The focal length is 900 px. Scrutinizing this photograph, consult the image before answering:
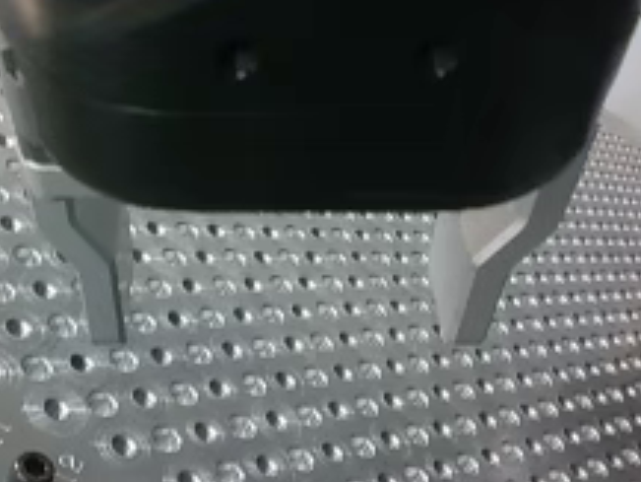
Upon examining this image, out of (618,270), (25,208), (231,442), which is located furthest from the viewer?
(618,270)

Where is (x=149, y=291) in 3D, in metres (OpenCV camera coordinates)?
(-0.055, 0.016, 0.284)

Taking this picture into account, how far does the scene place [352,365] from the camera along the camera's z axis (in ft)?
1.036

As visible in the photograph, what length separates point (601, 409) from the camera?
0.391 metres

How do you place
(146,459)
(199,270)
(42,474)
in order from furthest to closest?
(199,270) → (146,459) → (42,474)

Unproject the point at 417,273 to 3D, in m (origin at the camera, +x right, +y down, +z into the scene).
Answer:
(0.042, 0.014, 0.397)

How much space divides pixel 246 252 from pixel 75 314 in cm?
9.1

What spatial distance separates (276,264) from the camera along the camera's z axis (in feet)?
1.110

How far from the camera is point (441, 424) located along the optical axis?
31.9cm

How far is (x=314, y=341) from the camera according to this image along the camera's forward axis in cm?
31.7

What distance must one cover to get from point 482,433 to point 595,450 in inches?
2.39

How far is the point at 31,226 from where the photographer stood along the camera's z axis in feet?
0.906

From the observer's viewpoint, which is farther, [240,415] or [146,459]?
[240,415]

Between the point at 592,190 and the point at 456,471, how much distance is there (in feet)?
1.214

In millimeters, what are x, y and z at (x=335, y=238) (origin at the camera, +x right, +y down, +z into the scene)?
(6, -1, 381)

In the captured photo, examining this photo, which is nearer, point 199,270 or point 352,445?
point 352,445

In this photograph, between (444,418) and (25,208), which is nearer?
(25,208)

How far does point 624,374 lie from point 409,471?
0.590ft

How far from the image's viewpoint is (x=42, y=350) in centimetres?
23.8

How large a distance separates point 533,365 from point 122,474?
0.218 m

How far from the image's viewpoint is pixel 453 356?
1.177 ft

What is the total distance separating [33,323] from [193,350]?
5.3cm

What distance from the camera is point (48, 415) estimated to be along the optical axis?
22.3cm
